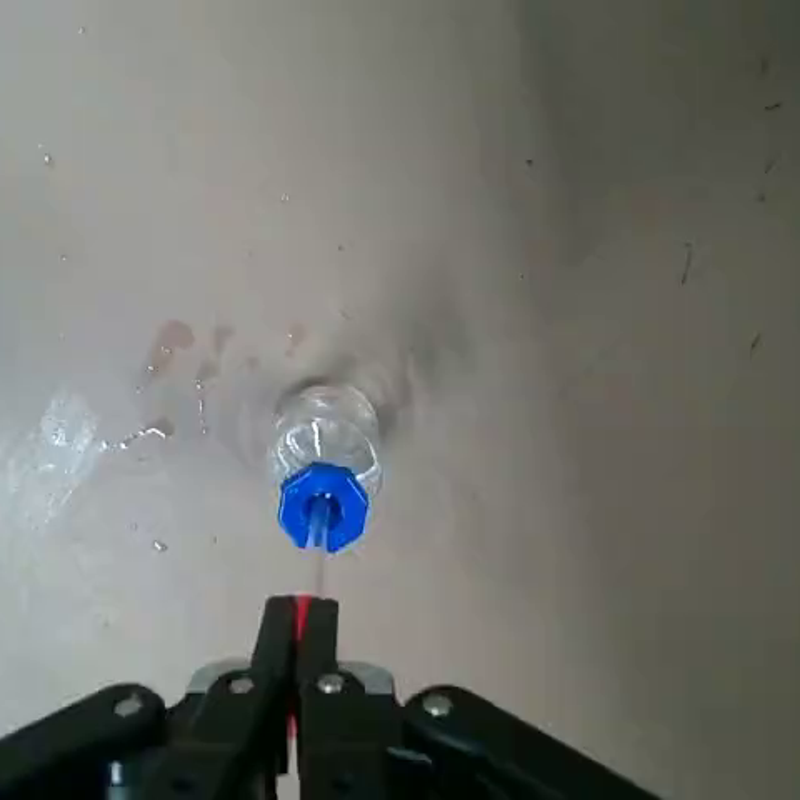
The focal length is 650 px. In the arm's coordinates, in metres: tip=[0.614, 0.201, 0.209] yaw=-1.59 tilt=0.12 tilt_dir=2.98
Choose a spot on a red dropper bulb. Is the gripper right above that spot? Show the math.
Red dropper bulb: pixel (300, 614)
Spot straight below the gripper: (323, 486)
Gap right in the picture ~ 0.001 m
Gap up in the picture ~ 0.013 m, ignoring height (the point only appears below the landing spot because of the viewpoint)
Picture right, in the arm's axes = (cos(yaw), sin(yaw)) = (cos(-1.59), sin(-1.59)) = (-0.019, -1.000)
Picture up, in the arm's axes = (-sin(yaw), cos(yaw)) = (1.000, -0.019)
Move = gap right * picture right + gap up * picture up = 0.001 * (-0.019, -1.000) + 0.013 * (1.000, -0.019) = (0.013, -0.001) m
Target = tip + move = (0.614, 0.201) + (0.013, -0.001) = (0.627, 0.200) m
Length of the move = sqrt(0.013**2 + (-0.001)**2) = 0.013 m
Lined up (within 0.02 m)? 0.013 < 0.02, so yes
